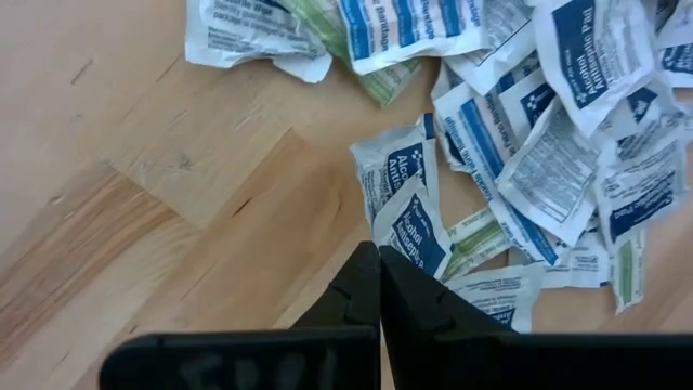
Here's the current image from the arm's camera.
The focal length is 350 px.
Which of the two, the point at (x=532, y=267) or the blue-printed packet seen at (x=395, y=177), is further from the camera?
The point at (x=532, y=267)
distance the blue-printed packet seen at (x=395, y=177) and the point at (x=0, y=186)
12.9 centimeters
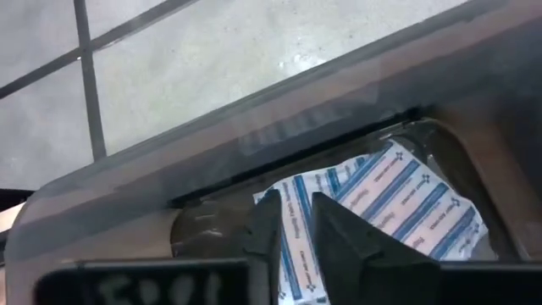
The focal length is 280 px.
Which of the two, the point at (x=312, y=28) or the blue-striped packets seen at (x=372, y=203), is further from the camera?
The point at (x=312, y=28)
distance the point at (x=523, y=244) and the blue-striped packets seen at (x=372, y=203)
7.0 centimeters
